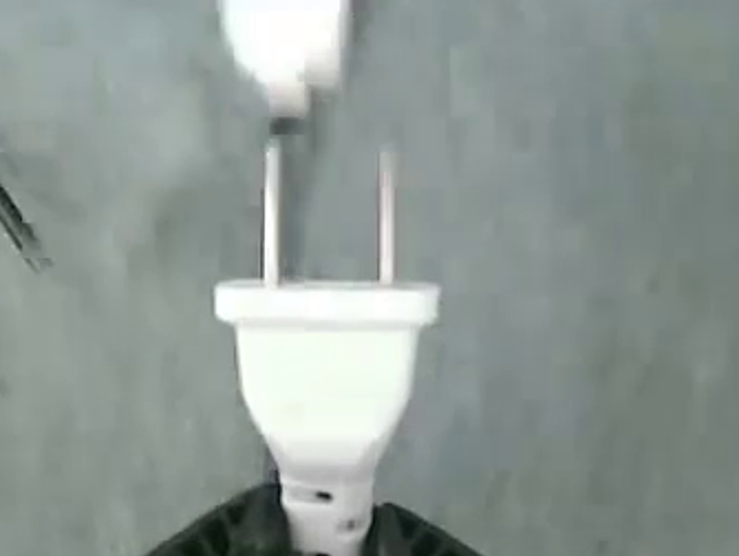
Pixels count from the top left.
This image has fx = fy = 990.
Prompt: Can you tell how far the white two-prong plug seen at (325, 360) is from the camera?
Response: 4.5 in

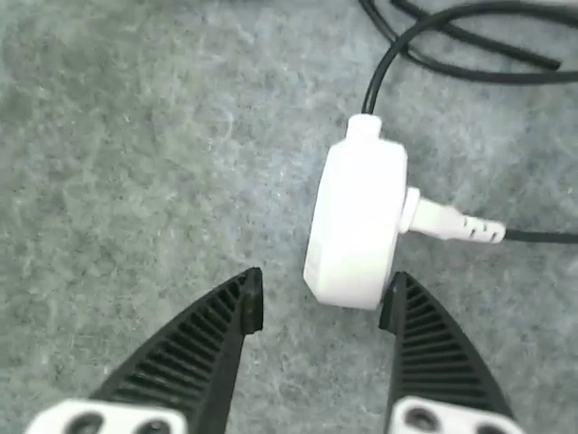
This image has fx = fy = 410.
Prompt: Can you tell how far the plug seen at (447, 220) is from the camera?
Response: 5.0 in

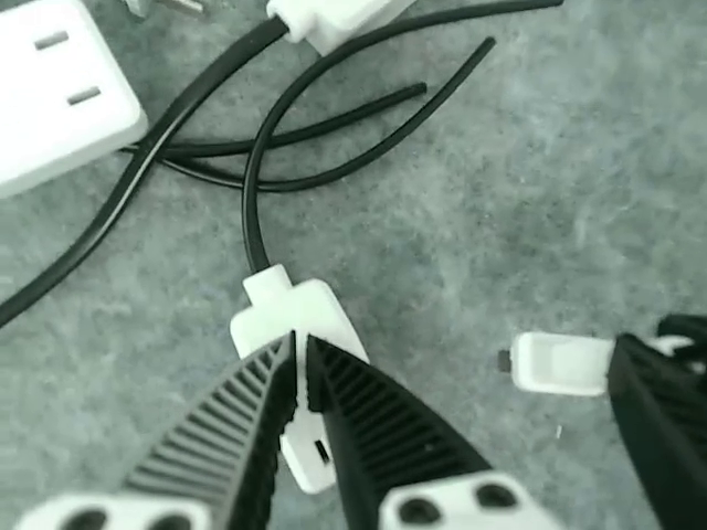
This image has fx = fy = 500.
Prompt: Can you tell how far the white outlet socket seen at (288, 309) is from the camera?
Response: 5.0 in

